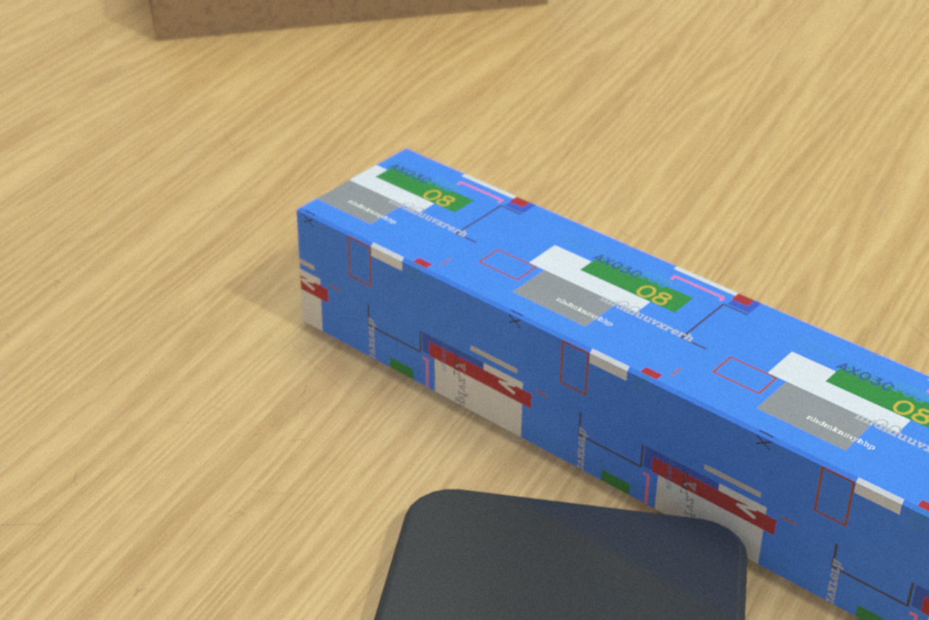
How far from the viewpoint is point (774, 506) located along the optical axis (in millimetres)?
347

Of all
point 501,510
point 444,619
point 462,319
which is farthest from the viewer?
point 462,319

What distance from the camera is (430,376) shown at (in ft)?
1.33

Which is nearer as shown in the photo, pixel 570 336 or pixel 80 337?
pixel 570 336

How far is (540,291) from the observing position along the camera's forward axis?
382 mm

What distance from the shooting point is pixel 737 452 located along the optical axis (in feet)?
1.14

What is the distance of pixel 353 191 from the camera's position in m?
0.42

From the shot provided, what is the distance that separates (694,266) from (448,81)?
0.13 metres

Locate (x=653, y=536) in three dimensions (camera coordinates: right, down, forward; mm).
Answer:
(41, 50, 354)

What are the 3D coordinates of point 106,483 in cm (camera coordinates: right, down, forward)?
(-8.4, 4.1, 37.9)

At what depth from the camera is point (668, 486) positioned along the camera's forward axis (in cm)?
36.6

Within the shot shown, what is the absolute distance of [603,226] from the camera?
474mm

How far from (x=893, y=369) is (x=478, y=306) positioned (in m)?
0.10

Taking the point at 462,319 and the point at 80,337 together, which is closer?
the point at 462,319

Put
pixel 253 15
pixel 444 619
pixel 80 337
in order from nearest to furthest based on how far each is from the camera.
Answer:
pixel 444 619 < pixel 80 337 < pixel 253 15

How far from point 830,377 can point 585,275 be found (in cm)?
6.5

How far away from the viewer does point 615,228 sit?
47.3cm

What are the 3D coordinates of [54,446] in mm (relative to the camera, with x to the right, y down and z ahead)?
(-99, 33, 390)

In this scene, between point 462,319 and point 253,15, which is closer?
point 462,319

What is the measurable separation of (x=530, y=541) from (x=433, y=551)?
2.1cm

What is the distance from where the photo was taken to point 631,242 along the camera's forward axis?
46.7 centimetres

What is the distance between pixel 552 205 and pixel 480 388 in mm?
104
